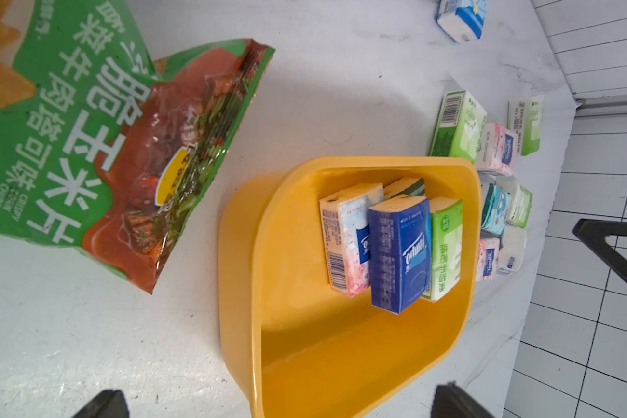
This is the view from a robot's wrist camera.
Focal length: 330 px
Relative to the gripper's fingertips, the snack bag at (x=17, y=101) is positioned 83 mm left, 72 mm up and 49 mm forward.
